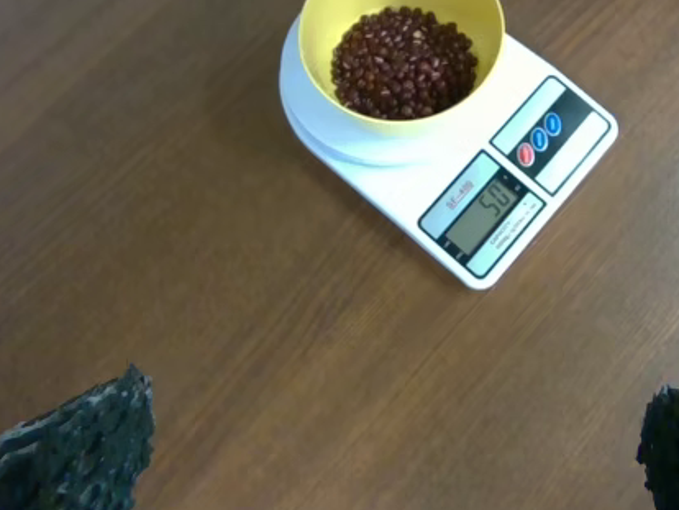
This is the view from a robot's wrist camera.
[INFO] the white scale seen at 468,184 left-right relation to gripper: Right.
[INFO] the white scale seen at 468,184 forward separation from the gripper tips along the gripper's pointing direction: 25.3 cm.
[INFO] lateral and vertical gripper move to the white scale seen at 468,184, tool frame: 4.0 cm to the right, 5.7 cm down.
